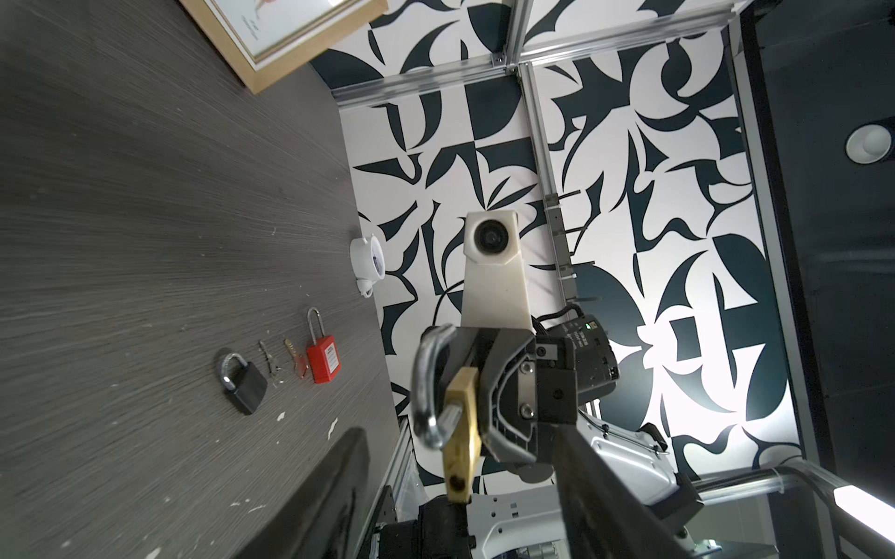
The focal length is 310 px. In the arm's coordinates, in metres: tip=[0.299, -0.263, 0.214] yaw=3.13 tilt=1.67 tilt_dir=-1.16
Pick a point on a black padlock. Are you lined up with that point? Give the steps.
Black padlock: at (244, 383)
Spot straight below the gripper: (452, 449)
Error right in the image: about 0.001 m
Error up in the image: about 0.170 m
Image right, in the arm's axes = (cos(yaw), sin(yaw)) = (cos(3.13), sin(3.13)) = (-1.000, 0.012)
Image up, in the arm's axes = (-sin(yaw), cos(yaw)) = (-0.012, -1.000)
Move = error right * image right + error up * image up = 0.001 * (-1.000, 0.012) + 0.170 * (-0.012, -1.000) = (-0.003, -0.170) m
Goal = tip + move = (0.299, -0.263) + (-0.003, -0.170) = (0.296, -0.433) m
Distance to move = sqrt((-0.003)^2 + (-0.170)^2) = 0.170 m
Lined up (within 0.02 m)? 0.170 >= 0.02, so no
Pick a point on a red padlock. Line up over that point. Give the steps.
Red padlock: at (321, 352)
Spot straight below the gripper: (452, 449)
Error right in the image: about 0.015 m, after correcting for the viewing angle (in raw pixels, the point is left of the landing spot)
Error up in the image: about 0.292 m
Image right, in the arm's axes = (cos(yaw), sin(yaw)) = (cos(3.13), sin(3.13)) = (-1.000, 0.012)
Image up, in the arm's axes = (-sin(yaw), cos(yaw)) = (-0.012, -1.000)
Move = error right * image right + error up * image up = 0.015 * (-1.000, 0.012) + 0.292 * (-0.012, -1.000) = (-0.019, -0.292) m
Goal = tip + move = (0.299, -0.263) + (-0.019, -0.292) = (0.280, -0.555) m
Distance to move = sqrt((-0.019)^2 + (-0.292)^2) = 0.293 m
Lined up before moving (within 0.02 m)? 0.293 >= 0.02, so no
